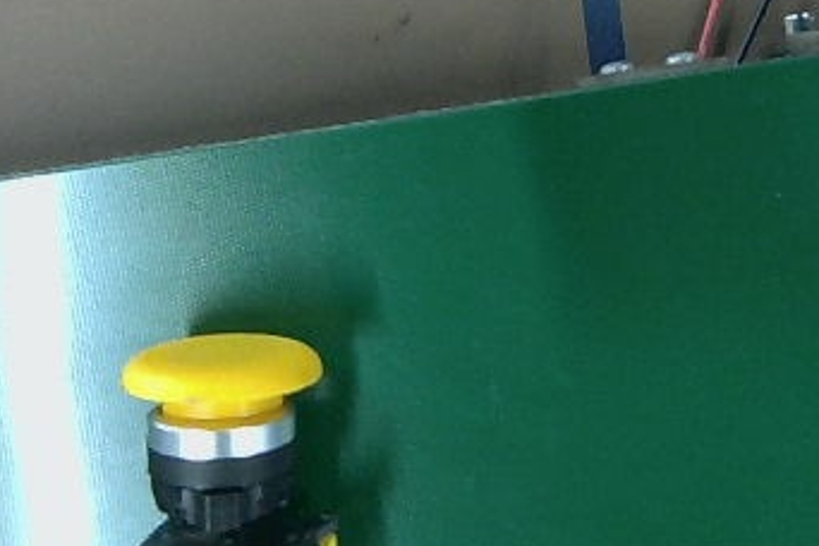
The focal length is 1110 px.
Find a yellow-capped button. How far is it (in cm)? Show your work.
Location: (211, 381)
Endpoints: (123, 380), (314, 380)
Span in pixels = 314 - 123 = 191 px
Actual span ~ 4.0 cm
Distance from the camera = focal length * actual span / span in pixels = 1110 * 4.0 / 191 = 23.2 cm
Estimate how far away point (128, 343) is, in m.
0.244
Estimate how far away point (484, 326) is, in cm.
24.1
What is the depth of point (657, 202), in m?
0.239
